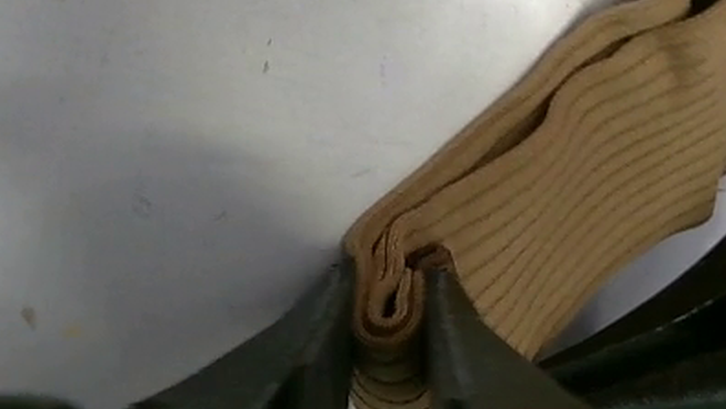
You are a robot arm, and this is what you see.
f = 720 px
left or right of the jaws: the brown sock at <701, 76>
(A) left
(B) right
B
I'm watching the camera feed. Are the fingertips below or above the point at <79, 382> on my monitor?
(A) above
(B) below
A
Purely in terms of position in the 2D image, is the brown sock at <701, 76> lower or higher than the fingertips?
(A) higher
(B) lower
A
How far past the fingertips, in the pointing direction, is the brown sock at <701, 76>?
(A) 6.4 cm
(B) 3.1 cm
A
